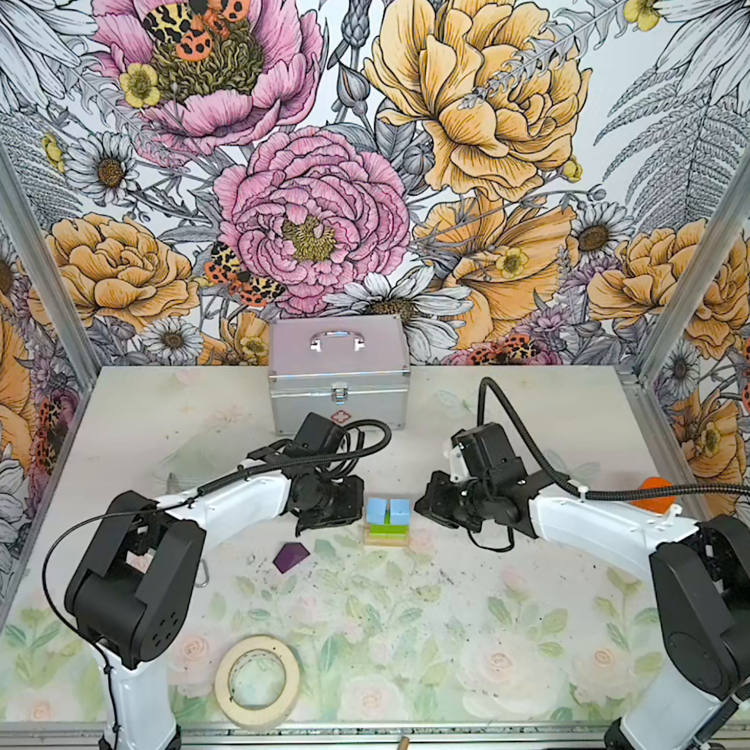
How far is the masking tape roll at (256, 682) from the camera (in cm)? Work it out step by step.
Actual size: about 12.0 cm
Endpoints: (224, 650), (287, 713)
Size in pixels = sqrt((287 - 224)^2 + (713 - 650)^2) = 89 px
Focal length: about 580 px
Depth = focal length * actual size / size in pixels = 580 * 12.0 / 89 = 78.2 cm
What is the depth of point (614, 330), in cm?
121.1
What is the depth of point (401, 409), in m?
1.096
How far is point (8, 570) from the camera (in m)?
0.964
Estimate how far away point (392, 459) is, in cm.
109.0
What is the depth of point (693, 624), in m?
0.482
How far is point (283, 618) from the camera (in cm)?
89.6
